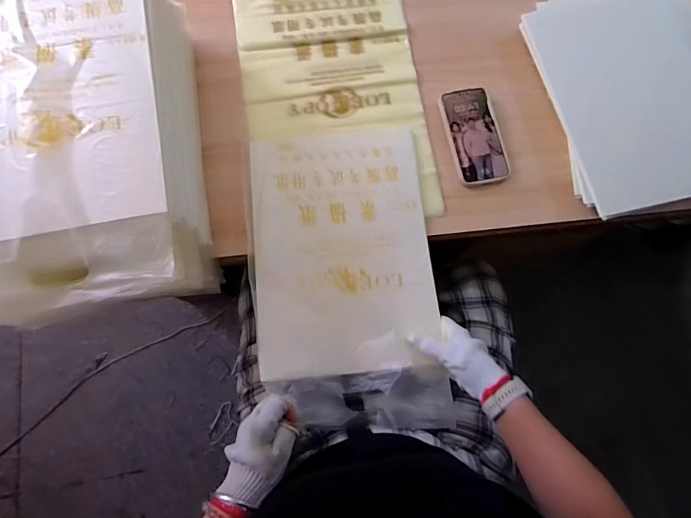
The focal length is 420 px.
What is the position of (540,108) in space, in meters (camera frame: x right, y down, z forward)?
(0.318, -0.245, 0.682)

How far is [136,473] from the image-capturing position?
1.32 meters

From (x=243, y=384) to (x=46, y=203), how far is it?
0.35 m

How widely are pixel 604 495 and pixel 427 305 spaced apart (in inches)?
11.49

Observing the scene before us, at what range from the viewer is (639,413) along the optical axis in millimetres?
1494

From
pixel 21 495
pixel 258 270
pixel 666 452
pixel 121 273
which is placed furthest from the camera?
pixel 666 452

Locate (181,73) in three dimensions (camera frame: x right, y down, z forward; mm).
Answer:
(-244, -277, 624)

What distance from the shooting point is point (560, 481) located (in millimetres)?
451

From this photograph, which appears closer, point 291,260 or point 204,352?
point 291,260

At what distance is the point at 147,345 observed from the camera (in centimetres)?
138.4

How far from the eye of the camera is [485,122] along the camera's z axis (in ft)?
2.22

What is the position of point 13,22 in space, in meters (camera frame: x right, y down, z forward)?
(-0.424, -0.303, 0.535)

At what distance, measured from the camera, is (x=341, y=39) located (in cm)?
71.7

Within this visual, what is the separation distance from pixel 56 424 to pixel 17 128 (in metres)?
1.20

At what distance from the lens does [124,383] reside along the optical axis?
1.36m

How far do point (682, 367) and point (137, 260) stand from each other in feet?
5.75

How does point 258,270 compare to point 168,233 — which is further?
point 258,270

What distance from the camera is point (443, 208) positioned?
658 mm

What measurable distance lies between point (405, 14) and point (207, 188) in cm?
45.7

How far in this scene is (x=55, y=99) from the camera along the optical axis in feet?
1.68

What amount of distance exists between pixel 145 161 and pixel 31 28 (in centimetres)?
24.4

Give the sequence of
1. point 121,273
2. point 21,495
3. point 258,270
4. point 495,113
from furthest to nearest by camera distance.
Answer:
1. point 21,495
2. point 495,113
3. point 258,270
4. point 121,273
